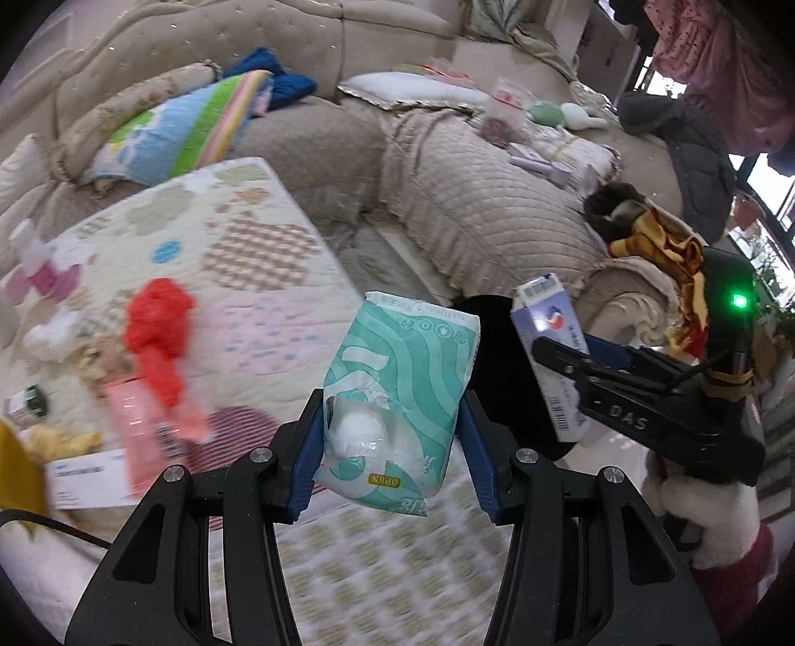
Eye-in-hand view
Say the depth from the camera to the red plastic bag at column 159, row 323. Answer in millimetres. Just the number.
188
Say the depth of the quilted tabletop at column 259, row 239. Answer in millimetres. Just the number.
308
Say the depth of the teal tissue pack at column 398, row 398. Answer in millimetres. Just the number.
109
